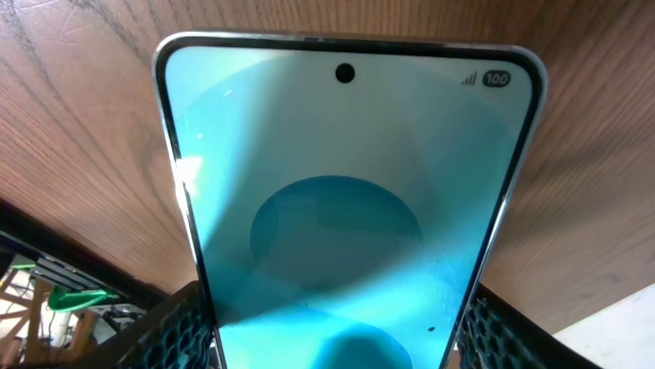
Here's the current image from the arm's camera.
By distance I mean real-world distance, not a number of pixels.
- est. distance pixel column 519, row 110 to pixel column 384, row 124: 25mm.
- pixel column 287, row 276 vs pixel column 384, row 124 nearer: Pixel column 384, row 124.
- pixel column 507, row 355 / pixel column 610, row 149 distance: 252mm.
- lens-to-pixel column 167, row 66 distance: 62mm.
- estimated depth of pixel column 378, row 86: 61mm.
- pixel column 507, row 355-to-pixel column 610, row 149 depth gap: 174mm.
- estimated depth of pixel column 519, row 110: 61mm.
